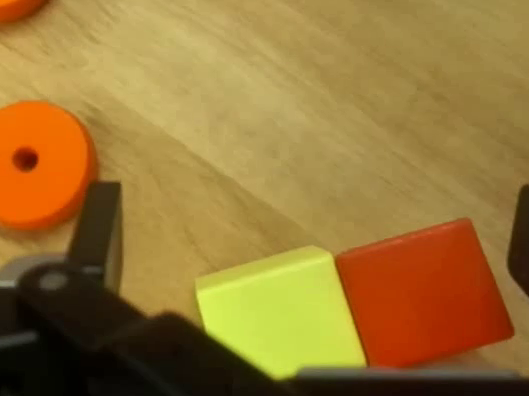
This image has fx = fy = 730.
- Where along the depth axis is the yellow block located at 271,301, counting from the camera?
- approx. 17.4 cm
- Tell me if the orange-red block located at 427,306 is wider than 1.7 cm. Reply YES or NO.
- YES
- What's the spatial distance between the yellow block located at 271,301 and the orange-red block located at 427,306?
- approx. 3.6 cm
